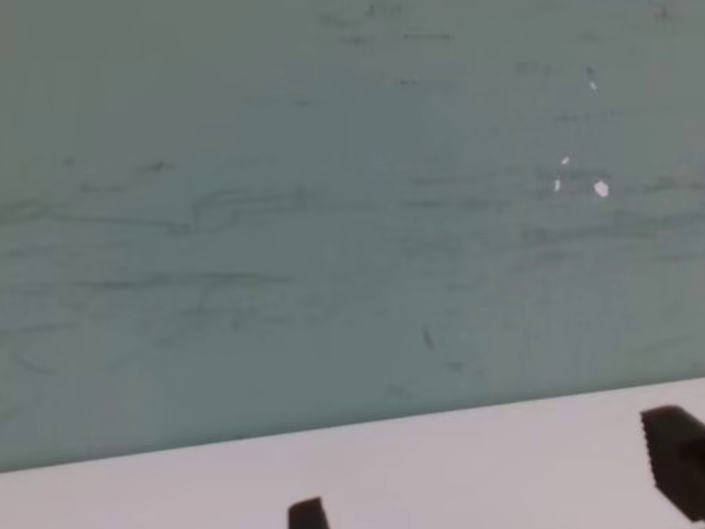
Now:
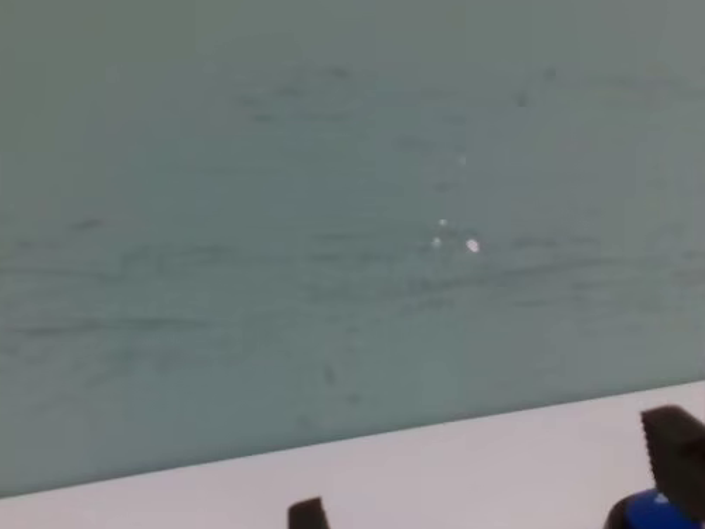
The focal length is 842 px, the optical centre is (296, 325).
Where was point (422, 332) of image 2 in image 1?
[537, 292]
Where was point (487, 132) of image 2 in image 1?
[623, 53]
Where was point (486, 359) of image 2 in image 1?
[613, 324]
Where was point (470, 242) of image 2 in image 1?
[598, 185]
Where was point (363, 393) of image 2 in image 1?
[465, 361]
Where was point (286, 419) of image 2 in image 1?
[375, 389]
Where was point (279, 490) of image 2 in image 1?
[363, 468]
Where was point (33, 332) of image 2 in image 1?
[96, 287]
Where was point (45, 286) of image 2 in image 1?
[109, 236]
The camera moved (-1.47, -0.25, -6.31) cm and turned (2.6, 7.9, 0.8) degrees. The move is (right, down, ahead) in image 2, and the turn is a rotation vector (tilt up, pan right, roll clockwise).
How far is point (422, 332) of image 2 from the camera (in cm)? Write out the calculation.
Same point in image 1: (537, 292)
Lens distortion: small
With the camera's turn undone = (537, 292) rotated by (-2.6, -7.9, -0.8) degrees = (415, 328)
Parallax in x = 415 - 422 = -7 px, too small to triangulate
Estimated depth ≈ 57.6 cm
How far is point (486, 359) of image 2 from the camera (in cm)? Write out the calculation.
Same point in image 1: (613, 324)
Lens distortion: small
With the camera's turn undone = (613, 324) rotated by (-2.6, -7.9, -0.8) degrees = (487, 358)
Parallax in x = 487 - 486 = 1 px, too small to triangulate
Estimated depth ≈ 59.4 cm
